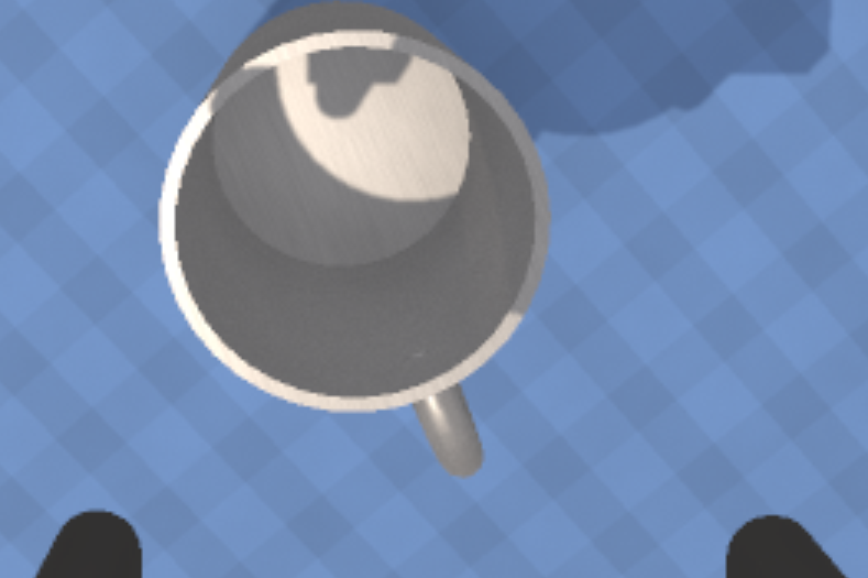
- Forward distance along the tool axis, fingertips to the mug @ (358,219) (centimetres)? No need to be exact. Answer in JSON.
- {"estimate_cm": 18}
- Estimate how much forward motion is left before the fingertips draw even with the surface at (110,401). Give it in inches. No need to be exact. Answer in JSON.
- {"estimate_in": 7}
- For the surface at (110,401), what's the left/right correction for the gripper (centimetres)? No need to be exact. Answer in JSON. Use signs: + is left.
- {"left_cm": 8}
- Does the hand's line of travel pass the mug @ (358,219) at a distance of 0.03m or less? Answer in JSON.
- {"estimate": true}
